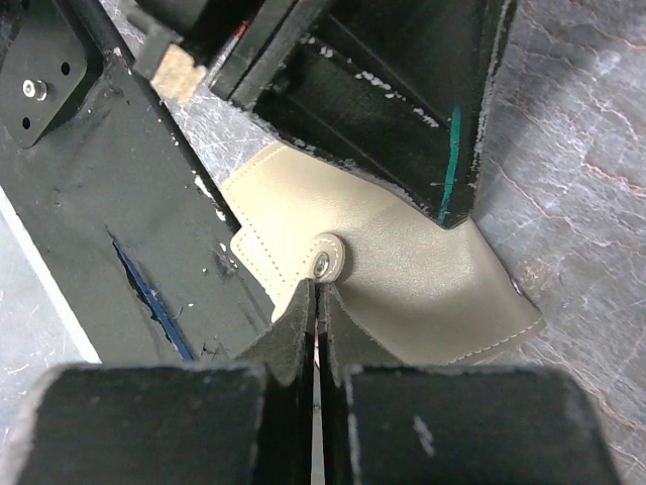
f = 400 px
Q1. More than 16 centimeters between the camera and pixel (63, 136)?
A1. yep

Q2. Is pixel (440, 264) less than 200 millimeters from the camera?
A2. yep

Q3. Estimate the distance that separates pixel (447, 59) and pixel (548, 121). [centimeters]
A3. 5.7 centimeters

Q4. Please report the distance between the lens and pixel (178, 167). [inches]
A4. 7.2 inches

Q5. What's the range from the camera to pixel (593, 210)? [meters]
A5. 0.126 meters

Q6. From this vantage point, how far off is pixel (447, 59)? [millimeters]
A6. 92 millimeters

